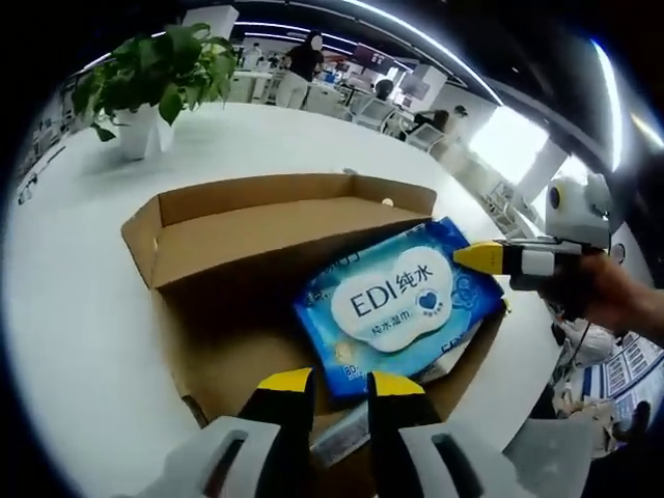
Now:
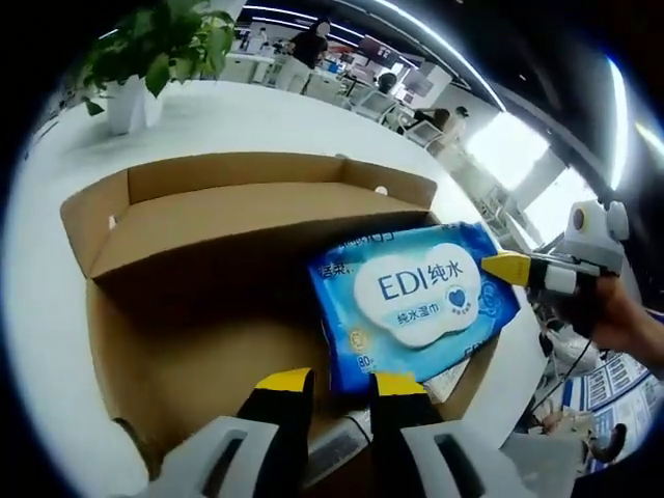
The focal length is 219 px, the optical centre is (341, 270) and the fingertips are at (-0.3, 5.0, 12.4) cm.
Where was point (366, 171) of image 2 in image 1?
[373, 184]
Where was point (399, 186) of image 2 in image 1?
[402, 196]
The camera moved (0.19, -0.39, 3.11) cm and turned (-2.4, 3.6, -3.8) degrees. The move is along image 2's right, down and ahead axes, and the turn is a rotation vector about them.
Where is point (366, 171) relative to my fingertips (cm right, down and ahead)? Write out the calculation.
Same point in image 1: (373, 184)
Lens distortion: small
With the camera's turn undone = (373, 184) rotated by (2.4, -3.6, 3.8) degrees = (365, 176)
Parallax in y = 176 - 171 = 5 px, too small to triangulate
Depth by eye ≈ 28.9 cm
Right of the camera ≈ 3.5 cm
Down from the camera ≈ -14.1 cm
Offset = (right, down, depth) - fingertips = (3.5, -14.1, 28.9) - (-0.3, 5.0, 12.4) = (3.8, -19.1, 16.5) cm
Between the fingers? no
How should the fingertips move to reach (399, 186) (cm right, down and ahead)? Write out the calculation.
Same point in image 1: (402, 196)
Lens distortion: small
With the camera's turn undone = (402, 196) rotated by (2.4, -3.6, 3.8) degrees = (393, 191)
Parallax in x = 393 - 399 = -6 px, too small to triangulate
Depth by eye ≈ 26.3 cm
Right of the camera ≈ 7.6 cm
Down from the camera ≈ -11.0 cm
Offset = (right, down, depth) - fingertips = (7.6, -11.0, 26.3) - (-0.3, 5.0, 12.4) = (7.9, -16.0, 13.9) cm
Between the fingers? no
